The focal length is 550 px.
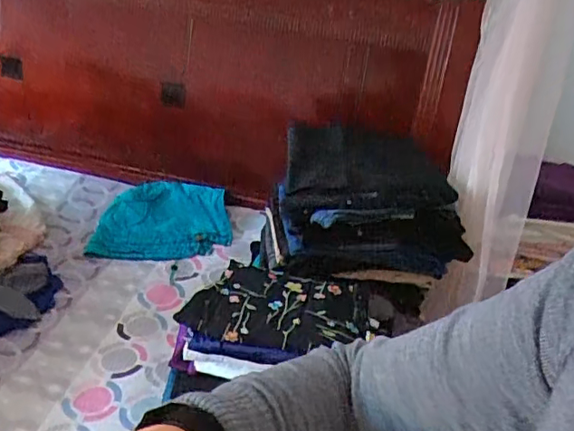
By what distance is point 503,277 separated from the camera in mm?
1133

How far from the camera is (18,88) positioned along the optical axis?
1.747 meters

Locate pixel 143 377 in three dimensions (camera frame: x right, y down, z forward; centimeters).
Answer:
(-27.3, 30.8, 105.2)

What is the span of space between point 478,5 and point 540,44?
0.357m

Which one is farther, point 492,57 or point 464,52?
point 464,52

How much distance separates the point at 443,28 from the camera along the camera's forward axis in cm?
99.9

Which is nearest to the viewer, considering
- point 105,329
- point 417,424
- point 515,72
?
point 417,424

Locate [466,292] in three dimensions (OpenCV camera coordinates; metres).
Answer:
(0.361, 0.156, 1.111)

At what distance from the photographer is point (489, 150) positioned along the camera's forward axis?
87.1 centimetres

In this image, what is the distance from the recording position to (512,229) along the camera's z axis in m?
1.058

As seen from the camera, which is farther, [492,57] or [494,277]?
[494,277]

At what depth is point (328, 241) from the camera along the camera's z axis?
99.4 centimetres

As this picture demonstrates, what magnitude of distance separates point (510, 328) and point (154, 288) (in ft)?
3.551

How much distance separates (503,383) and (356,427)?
9.7 cm

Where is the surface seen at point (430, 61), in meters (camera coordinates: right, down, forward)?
(0.271, -0.292, 1.044)

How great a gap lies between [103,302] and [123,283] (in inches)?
3.08

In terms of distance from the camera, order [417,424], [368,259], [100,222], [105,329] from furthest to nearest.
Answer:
[100,222] → [105,329] → [368,259] → [417,424]

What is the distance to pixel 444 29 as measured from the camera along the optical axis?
101.1cm

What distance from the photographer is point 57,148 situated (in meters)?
1.841

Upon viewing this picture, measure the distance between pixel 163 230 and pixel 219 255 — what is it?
178 mm

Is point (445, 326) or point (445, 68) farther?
point (445, 68)

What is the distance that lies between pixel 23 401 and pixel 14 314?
0.219 metres

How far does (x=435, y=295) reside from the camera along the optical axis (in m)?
1.097
